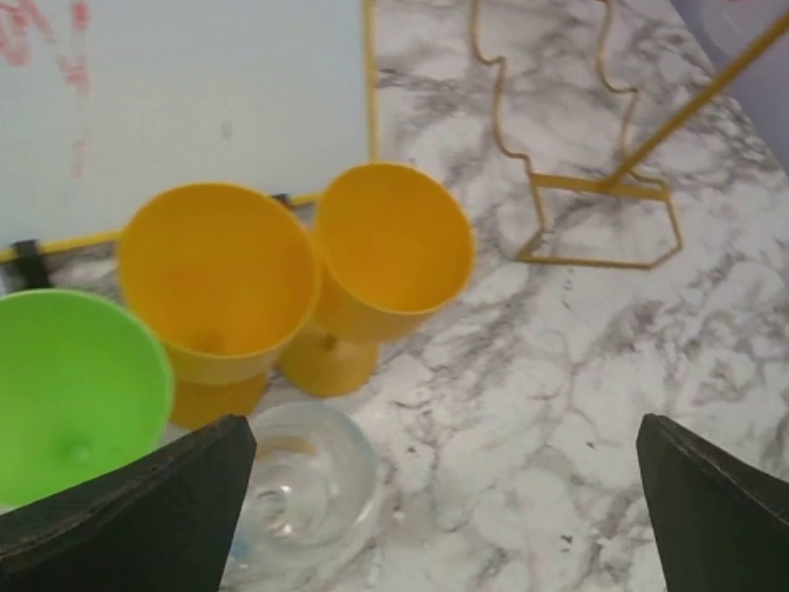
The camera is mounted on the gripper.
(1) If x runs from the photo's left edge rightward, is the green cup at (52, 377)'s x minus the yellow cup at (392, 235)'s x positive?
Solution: no
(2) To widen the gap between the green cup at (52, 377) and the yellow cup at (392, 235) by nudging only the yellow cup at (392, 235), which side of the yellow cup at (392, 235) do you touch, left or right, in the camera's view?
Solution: left
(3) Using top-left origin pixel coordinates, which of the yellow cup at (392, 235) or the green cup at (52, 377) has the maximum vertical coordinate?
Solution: the green cup
